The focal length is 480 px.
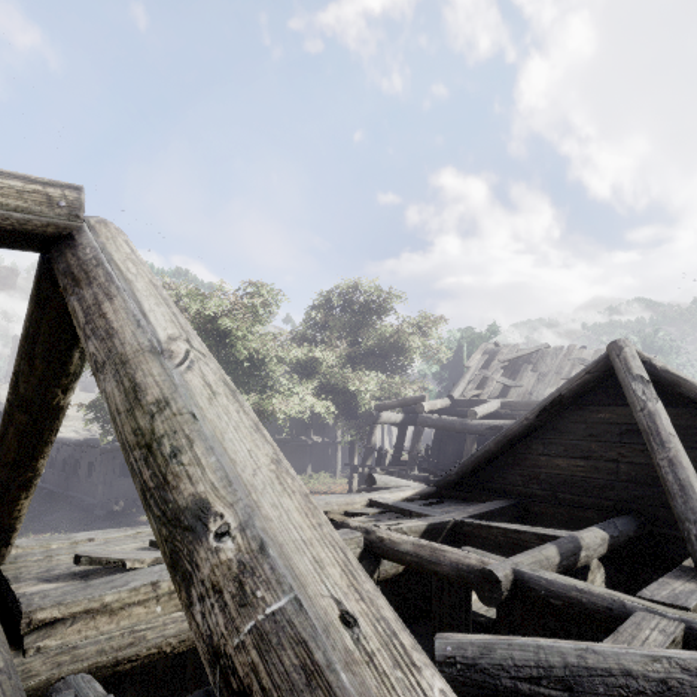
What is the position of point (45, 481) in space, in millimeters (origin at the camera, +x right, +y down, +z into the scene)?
(-18873, 8345, 29636)

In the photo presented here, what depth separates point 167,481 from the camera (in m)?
1.40

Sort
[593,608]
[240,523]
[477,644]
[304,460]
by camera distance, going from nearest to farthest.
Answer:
[240,523], [477,644], [593,608], [304,460]

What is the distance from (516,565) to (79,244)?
5719 millimetres

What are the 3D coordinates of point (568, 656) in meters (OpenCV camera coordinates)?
(1.44, 2.02, 3.12)

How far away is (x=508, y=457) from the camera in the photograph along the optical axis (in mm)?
10756

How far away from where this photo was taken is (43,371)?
3479 millimetres

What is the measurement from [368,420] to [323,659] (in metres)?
19.4

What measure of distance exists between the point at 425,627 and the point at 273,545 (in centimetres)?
1143

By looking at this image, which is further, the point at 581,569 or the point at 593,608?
the point at 581,569

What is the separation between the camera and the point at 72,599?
460 cm

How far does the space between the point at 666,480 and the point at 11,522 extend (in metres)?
8.02

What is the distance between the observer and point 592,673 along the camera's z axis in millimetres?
3014

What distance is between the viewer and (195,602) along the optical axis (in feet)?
3.79

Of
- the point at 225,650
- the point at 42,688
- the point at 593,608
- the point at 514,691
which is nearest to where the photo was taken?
the point at 225,650

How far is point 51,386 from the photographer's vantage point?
3.62 metres

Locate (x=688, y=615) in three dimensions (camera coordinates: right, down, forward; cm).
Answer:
(316, 249, 444)

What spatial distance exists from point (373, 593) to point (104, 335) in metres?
1.51

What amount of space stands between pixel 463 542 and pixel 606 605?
3658 mm

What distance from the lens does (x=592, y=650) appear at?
314 cm

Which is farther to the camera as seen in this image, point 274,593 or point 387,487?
point 387,487

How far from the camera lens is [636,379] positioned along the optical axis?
26.6 ft

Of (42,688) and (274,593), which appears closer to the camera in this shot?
(274,593)
